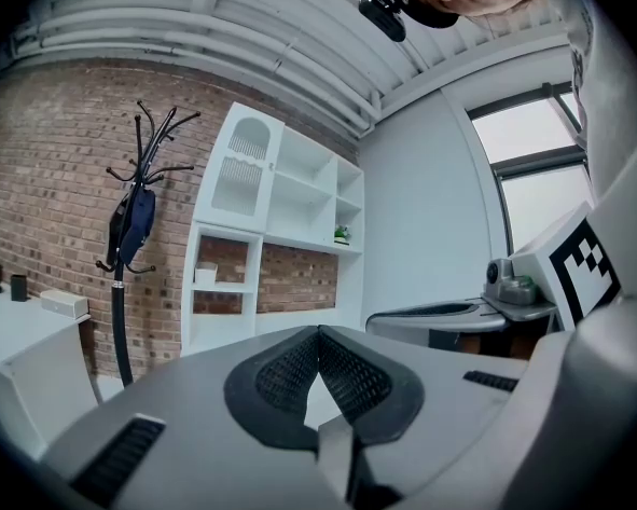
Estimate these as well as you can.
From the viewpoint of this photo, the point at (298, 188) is 93.4 centimetres away.
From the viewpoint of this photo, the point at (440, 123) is 97.3 centimetres away.
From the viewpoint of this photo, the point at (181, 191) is 74.1 centimetres away.
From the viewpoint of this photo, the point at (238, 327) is 82.7 centimetres away.
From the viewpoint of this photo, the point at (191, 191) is 77.5 centimetres away.
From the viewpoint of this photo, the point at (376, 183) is 150.8 centimetres away.
